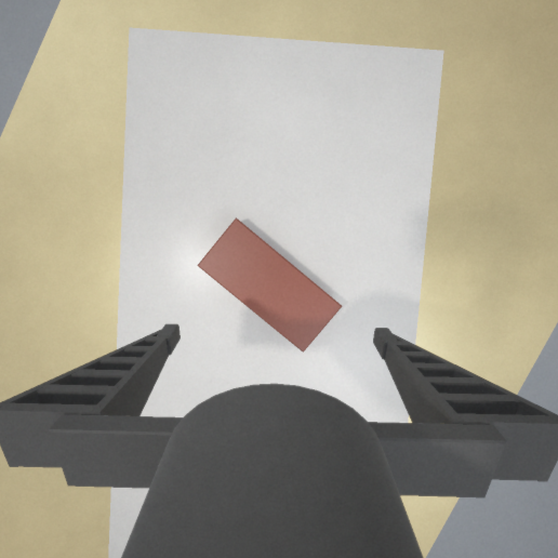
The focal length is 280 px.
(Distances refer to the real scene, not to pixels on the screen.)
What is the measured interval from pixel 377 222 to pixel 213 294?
168 millimetres

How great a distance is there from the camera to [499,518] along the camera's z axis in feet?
3.318

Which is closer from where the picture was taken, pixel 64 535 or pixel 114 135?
pixel 114 135

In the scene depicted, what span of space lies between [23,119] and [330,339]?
34.8cm

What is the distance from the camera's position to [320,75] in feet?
0.829

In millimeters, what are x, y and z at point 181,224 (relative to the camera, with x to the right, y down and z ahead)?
(-91, -51, 261)

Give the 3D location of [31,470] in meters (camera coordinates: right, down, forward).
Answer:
(-0.241, 0.187, 0.277)

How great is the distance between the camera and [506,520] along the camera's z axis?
3.322ft

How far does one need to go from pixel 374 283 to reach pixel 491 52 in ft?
0.767

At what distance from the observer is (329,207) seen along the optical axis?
0.263 metres

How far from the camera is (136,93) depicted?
9.84 inches

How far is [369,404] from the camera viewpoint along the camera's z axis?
279 millimetres

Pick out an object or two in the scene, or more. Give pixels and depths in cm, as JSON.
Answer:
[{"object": "block", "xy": [269, 284], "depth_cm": 24.0}]

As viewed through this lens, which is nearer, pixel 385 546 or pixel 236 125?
pixel 385 546

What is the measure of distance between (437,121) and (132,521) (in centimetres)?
48.1

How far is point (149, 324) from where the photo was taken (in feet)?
0.878

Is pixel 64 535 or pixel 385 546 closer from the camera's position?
pixel 385 546

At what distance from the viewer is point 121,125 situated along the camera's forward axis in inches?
9.94
